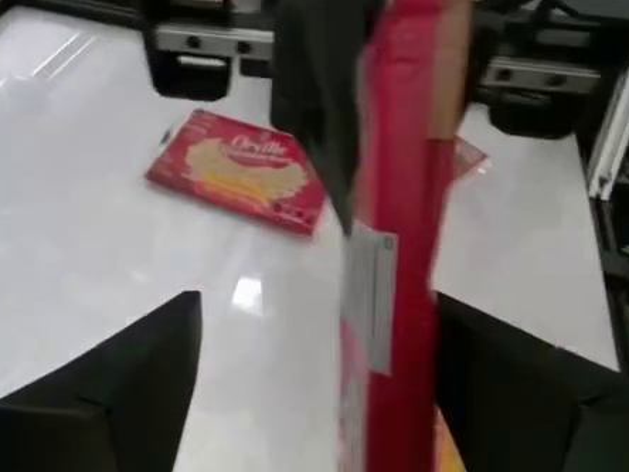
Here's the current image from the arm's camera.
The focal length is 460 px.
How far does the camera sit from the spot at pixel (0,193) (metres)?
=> The depth is 0.389 m.
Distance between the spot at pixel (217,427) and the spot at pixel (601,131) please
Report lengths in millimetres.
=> About 466 mm, straight-line.
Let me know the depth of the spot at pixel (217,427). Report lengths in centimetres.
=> 30.0 cm.
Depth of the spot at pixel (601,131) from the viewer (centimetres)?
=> Roughly 49.5 cm from the viewpoint.
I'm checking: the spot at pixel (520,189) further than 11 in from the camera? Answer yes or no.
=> Yes
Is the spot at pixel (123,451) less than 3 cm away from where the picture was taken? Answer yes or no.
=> No
